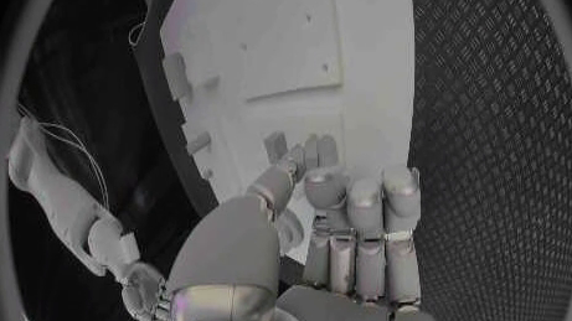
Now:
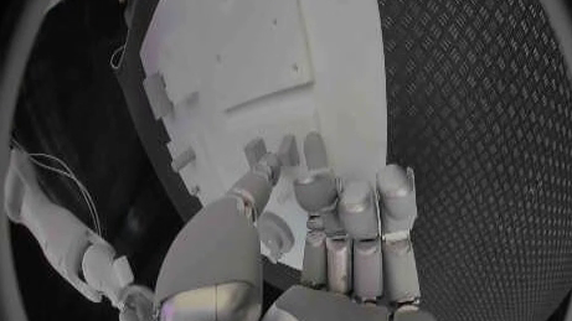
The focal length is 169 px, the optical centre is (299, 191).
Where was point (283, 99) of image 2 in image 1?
[309, 97]
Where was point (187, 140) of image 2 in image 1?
[204, 124]
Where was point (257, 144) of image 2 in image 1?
[277, 138]
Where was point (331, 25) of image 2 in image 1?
[365, 30]
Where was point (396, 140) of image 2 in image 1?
[417, 153]
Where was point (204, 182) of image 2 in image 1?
[217, 168]
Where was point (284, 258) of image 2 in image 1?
[292, 252]
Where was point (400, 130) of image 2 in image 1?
[422, 144]
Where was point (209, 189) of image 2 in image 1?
[222, 175]
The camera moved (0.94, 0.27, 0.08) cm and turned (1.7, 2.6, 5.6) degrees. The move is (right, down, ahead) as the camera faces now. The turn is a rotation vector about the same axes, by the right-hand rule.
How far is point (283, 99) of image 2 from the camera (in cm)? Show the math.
Same point in image 1: (309, 97)
Lens distortion: too large to triangulate
Depth by eye: about 13.2 cm
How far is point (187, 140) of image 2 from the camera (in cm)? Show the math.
Same point in image 1: (204, 124)
Lens distortion: too large to triangulate
Depth by eye: about 22.0 cm
